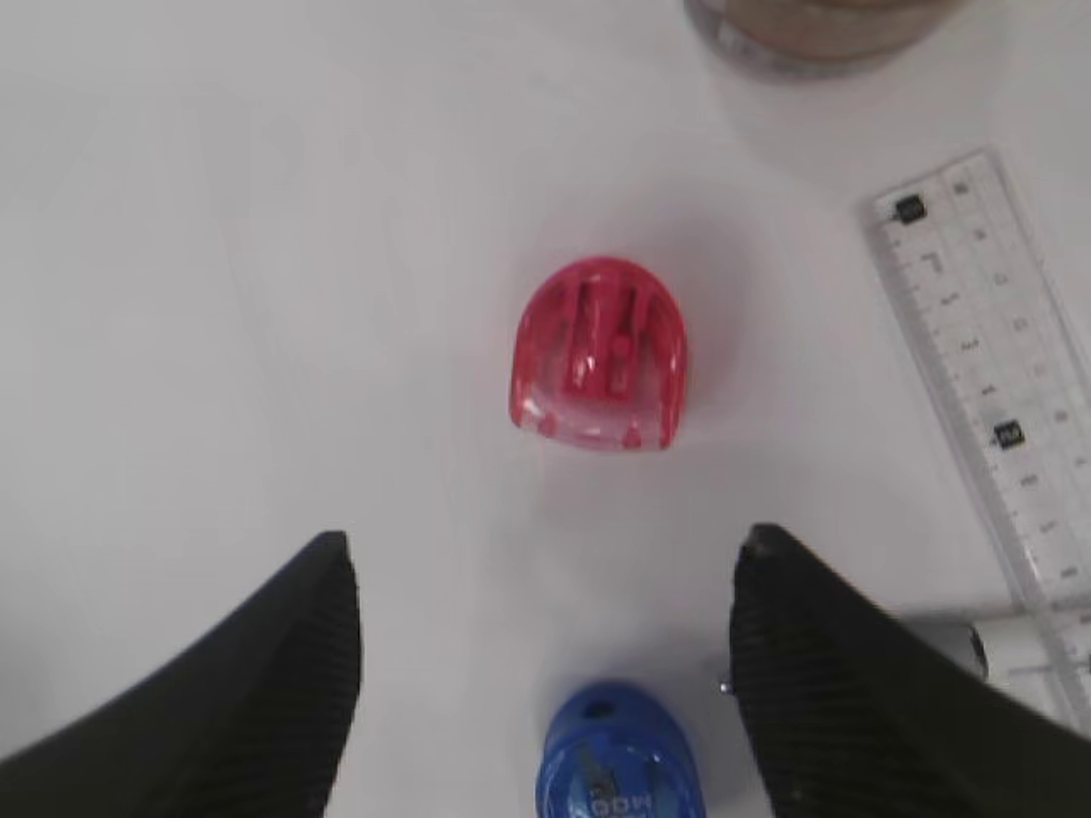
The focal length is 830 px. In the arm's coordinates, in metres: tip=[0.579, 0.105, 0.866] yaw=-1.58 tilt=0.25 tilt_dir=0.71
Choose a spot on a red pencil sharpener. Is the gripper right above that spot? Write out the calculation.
Red pencil sharpener: at (600, 345)
Going straight down, the gripper lands at: (581, 433)
Gap right in the picture ≈ 0.004 m
Gap up in the picture ≈ 0.019 m
Picture right, in the arm's axes = (cos(yaw), sin(yaw)) = (cos(-1.58), sin(-1.58)) = (-0.009, -1.000)
Picture up, in the arm's axes = (-sin(yaw), cos(yaw)) = (1.000, -0.009)
Move = gap right × picture right + gap up × picture up = 0.004 × (-0.009, -1.000) + 0.019 × (1.000, -0.009) = (0.019, -0.004) m
New position = tip + move = (0.579, 0.105) + (0.019, -0.004) = (0.598, 0.101) m
Length of the move = √(0.019² + (-0.004)²) = 0.019 m
Lined up (within 0.02 m)? 0.019 < 0.02, so yes
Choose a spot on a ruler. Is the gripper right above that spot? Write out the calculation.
Ruler: at (998, 357)
Going straight down, the gripper lands at: (581, 433)
Gap right in the picture ≈ 0.086 m
Gap up in the picture ≈ 0.016 m
Picture right, in the arm's axes = (cos(yaw), sin(yaw)) = (cos(-1.58), sin(-1.58)) = (-0.009, -1.000)
Picture up, in the arm's axes = (-sin(yaw), cos(yaw)) = (1.000, -0.009)
Move = gap right × picture right + gap up × picture up = 0.086 × (-0.009, -1.000) + 0.016 × (1.000, -0.009) = (0.015, -0.086) m
New position = tip + move = (0.579, 0.105) + (0.015, -0.086) = (0.594, 0.019) m
Length of the move = √(0.015² + (-0.086)²) = 0.087 m
Lined up (within 0.02 m)? 0.087 ≥ 0.02, so no
